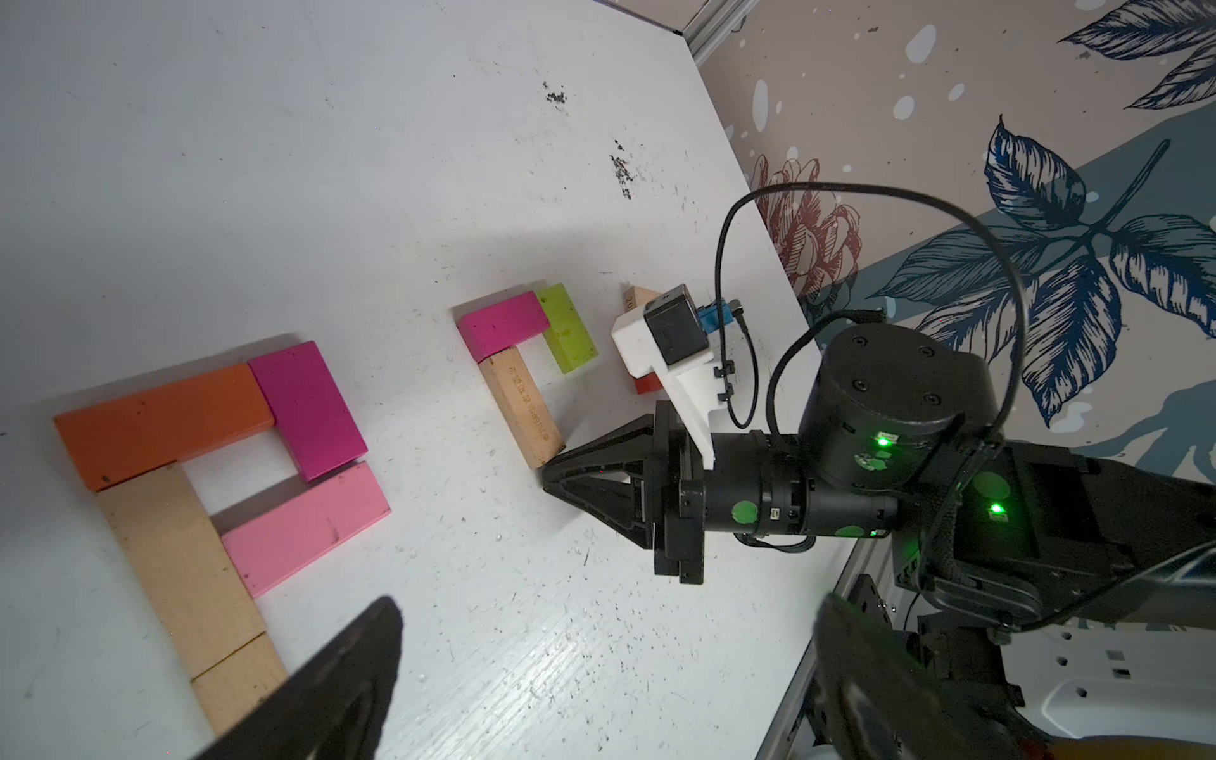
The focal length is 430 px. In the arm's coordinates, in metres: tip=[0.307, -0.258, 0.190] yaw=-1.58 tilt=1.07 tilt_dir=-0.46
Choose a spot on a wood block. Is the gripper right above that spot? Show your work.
Wood block: at (508, 378)
Going straight down, the gripper lands at: (393, 597)
Offset right in the image ≈ 0.043 m
Offset up in the image ≈ 0.120 m
Image right, in the arm's axes = (cos(yaw), sin(yaw)) = (cos(-1.58), sin(-1.58)) = (-0.009, -1.000)
Image up, in the arm's axes = (-sin(yaw), cos(yaw)) = (1.000, -0.009)
Move = offset right × image right + offset up × image up = 0.043 × (-0.009, -1.000) + 0.120 × (1.000, -0.009) = (0.120, -0.044) m
New position = tip + move = (0.307, -0.258) + (0.120, -0.044) = (0.427, -0.302) m
Length of the move = √(0.120² + (-0.044)²) = 0.128 m
Lined up (within 0.02 m)? 0.128 ≥ 0.02, so no
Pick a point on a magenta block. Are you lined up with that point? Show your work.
Magenta block: at (500, 325)
Going straight down, the gripper lands at: (393, 597)
Offset right in the image ≈ 0.033 m
Offset up in the image ≈ 0.154 m
Image right, in the arm's axes = (cos(yaw), sin(yaw)) = (cos(-1.58), sin(-1.58)) = (-0.009, -1.000)
Image up, in the arm's axes = (-sin(yaw), cos(yaw)) = (1.000, -0.009)
Move = offset right × image right + offset up × image up = 0.033 × (-0.009, -1.000) + 0.154 × (1.000, -0.009) = (0.154, -0.034) m
New position = tip + move = (0.307, -0.258) + (0.154, -0.034) = (0.461, -0.292) m
Length of the move = √(0.154² + (-0.034)²) = 0.158 m
Lined up (within 0.02 m)? 0.158 ≥ 0.02, so no
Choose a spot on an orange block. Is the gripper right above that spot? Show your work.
Orange block: at (124, 436)
Going straight down, the gripper lands at: (393, 597)
Offset right in the image ≈ -0.115 m
Offset up in the image ≈ 0.055 m
Image right, in the arm's axes = (cos(yaw), sin(yaw)) = (cos(-1.58), sin(-1.58)) = (-0.009, -1.000)
Image up, in the arm's axes = (-sin(yaw), cos(yaw)) = (1.000, -0.009)
Move = offset right × image right + offset up × image up = -0.115 × (-0.009, -1.000) + 0.055 × (1.000, -0.009) = (0.056, 0.115) m
New position = tip + move = (0.307, -0.258) + (0.056, 0.115) = (0.363, -0.143) m
Length of the move = √(0.056² + 0.115²) = 0.128 m
Lined up (within 0.02 m)? 0.128 ≥ 0.02, so no
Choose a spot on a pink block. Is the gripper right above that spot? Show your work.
Pink block: at (314, 420)
Going straight down, the gripper lands at: (393, 597)
Offset right in the image ≈ -0.056 m
Offset up in the image ≈ 0.073 m
Image right, in the arm's axes = (cos(yaw), sin(yaw)) = (cos(-1.58), sin(-1.58)) = (-0.009, -1.000)
Image up, in the arm's axes = (-sin(yaw), cos(yaw)) = (1.000, -0.009)
Move = offset right × image right + offset up × image up = -0.056 × (-0.009, -1.000) + 0.073 × (1.000, -0.009) = (0.074, 0.055) m
New position = tip + move = (0.307, -0.258) + (0.074, 0.055) = (0.381, -0.203) m
Length of the move = √(0.074² + 0.055²) = 0.092 m
Lined up (within 0.02 m)? 0.092 ≥ 0.02, so no
